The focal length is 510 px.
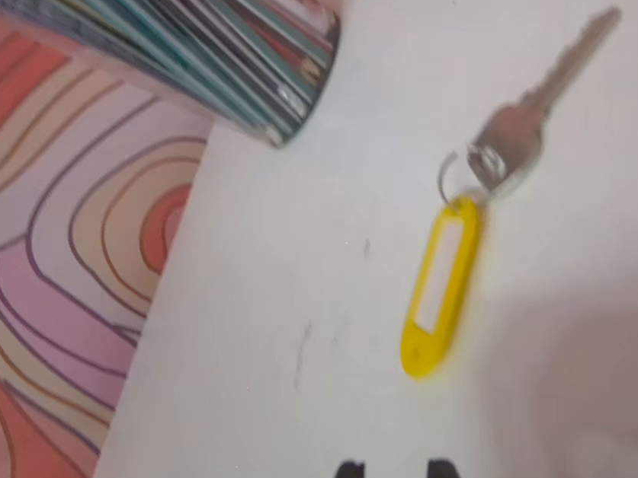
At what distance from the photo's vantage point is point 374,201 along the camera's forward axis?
0.639 feet

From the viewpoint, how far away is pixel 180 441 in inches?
12.02

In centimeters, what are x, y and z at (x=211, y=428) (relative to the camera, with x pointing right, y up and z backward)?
(-5.0, -8.6, -27.0)

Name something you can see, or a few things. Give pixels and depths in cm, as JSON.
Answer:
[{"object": "yellow-tagged silver key", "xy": [510, 152], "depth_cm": 13.5}]

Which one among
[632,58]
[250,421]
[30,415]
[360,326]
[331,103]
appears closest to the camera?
[632,58]

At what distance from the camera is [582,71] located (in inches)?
4.73

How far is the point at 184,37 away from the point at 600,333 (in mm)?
228

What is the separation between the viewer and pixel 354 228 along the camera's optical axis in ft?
0.662

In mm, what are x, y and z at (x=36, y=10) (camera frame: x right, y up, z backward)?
(-123, 97, -240)

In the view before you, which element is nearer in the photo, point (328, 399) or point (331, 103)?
point (328, 399)

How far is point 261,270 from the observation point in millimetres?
278

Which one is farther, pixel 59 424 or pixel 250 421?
pixel 59 424

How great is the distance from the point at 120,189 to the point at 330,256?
0.365 meters

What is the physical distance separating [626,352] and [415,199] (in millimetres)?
88

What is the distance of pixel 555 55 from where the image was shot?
0.428ft

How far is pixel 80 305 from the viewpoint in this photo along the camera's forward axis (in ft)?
1.676

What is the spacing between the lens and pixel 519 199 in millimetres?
128

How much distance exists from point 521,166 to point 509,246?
2.1cm
